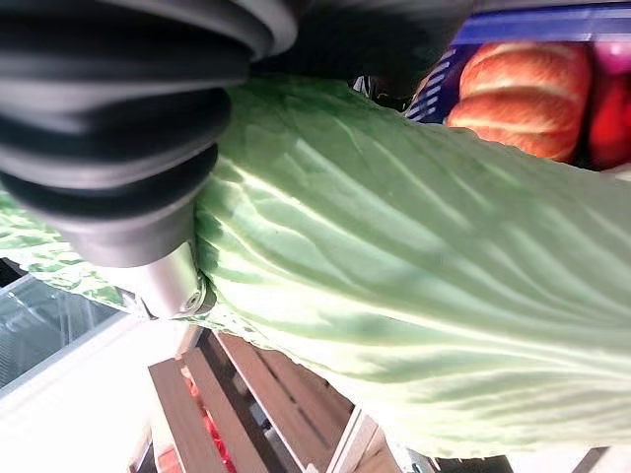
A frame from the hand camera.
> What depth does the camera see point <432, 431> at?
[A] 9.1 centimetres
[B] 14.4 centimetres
A
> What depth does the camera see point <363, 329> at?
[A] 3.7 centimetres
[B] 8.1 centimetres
B
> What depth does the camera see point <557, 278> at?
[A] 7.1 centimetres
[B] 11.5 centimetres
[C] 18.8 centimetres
A
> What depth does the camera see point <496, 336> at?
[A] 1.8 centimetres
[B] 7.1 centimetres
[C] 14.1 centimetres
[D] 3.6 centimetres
B
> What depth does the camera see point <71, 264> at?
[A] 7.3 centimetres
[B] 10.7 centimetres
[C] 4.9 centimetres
B
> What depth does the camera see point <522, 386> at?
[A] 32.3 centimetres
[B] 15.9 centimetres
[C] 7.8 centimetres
C
